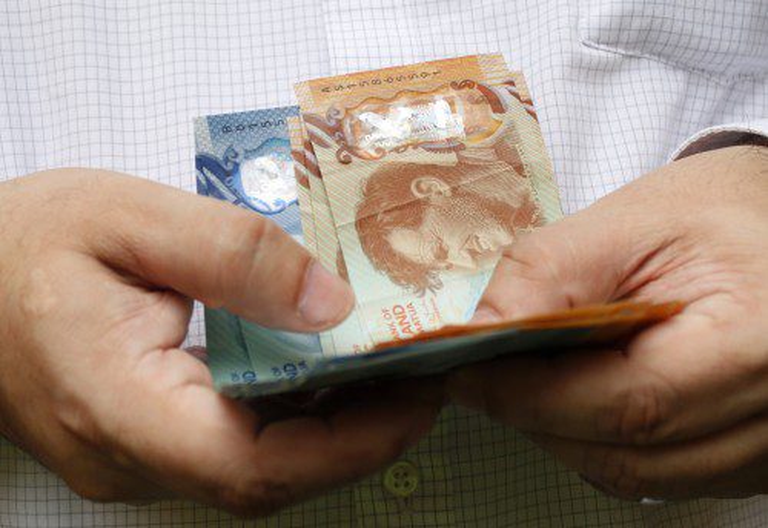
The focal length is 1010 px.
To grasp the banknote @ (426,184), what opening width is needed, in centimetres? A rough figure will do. About 7 centimetres.
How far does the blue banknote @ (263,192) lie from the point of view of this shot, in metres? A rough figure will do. About 0.31 metres.
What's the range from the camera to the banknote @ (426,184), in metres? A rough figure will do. About 0.32 metres.
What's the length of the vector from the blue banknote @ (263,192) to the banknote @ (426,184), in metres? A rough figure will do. About 0.05 metres.
